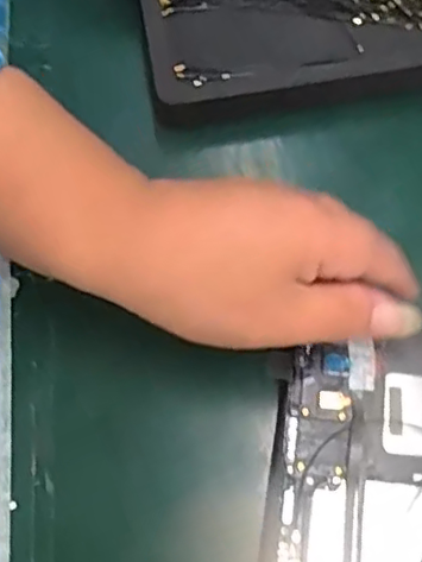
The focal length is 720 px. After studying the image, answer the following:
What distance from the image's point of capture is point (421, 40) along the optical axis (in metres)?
0.37

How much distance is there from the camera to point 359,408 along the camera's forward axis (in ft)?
0.94

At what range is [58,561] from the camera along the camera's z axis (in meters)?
0.29

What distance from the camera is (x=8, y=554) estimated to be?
29.6 cm

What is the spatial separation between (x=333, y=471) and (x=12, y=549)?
13.7cm

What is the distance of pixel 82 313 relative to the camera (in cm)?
34.0

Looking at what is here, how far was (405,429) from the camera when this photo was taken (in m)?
0.28

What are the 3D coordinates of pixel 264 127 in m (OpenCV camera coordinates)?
(0.027, -0.077, 0.367)

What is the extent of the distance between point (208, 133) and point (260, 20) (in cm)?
6.7

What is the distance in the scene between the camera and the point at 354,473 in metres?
0.27

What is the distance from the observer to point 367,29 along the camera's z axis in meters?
0.37

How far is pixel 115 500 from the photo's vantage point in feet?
0.99

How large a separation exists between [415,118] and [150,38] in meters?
0.14

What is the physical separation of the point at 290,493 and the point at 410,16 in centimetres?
24.9

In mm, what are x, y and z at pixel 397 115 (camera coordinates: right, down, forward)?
(92, -81, 359)

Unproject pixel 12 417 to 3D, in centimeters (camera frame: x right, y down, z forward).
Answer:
(-8.8, 6.1, 31.5)
